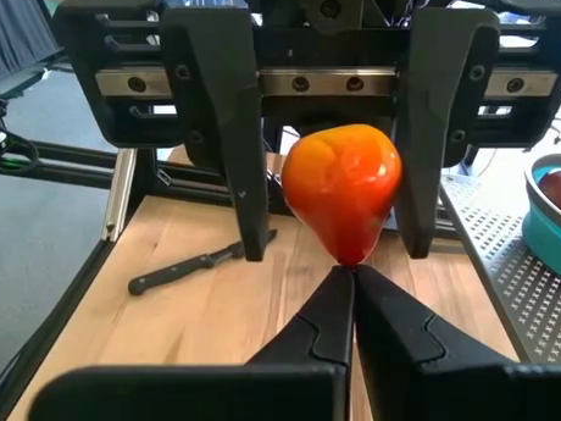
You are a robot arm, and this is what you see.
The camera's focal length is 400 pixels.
Distance of the teal bowl located at x=556, y=241 from the lens? Reply in plain English.
Roughly 0.365 meters from the viewpoint.

Tell me the distance from the viewpoint to the orange fruit located at x=342, y=186. Reply in plain English.
Its depth is about 0.093 meters.

camera to pixel x=535, y=17 distance pls
Reply in plain English.
I'd say 0.127 meters.

I'm trying to figure out if pixel x=418, y=39 or pixel x=467, y=320 is closer to the camera. Which? Reply in plain English.
Pixel x=418, y=39 is the nearer one.

Tell me which of the black-handled knife located at x=196, y=262 and pixel x=500, y=86 is more distant from the lens. Reply in plain English.
Farther: the black-handled knife located at x=196, y=262

Estimate the distance that separates pixel x=418, y=39 and the orange fruit located at x=342, y=186. Reply in plain English.
Best guess: 0.060 meters.

Tell me the distance from the viewpoint to pixel x=360, y=49. Reply in plain English.
It's roughly 0.141 meters from the lens.

